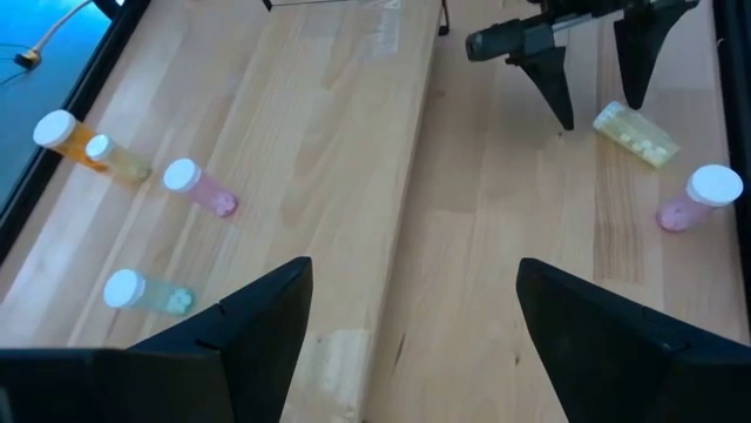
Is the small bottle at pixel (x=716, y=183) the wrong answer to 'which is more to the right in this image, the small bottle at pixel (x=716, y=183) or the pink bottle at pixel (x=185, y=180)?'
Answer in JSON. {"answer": "no"}
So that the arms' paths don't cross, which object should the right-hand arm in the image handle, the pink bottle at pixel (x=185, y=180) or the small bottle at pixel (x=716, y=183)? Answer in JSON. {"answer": "the small bottle"}
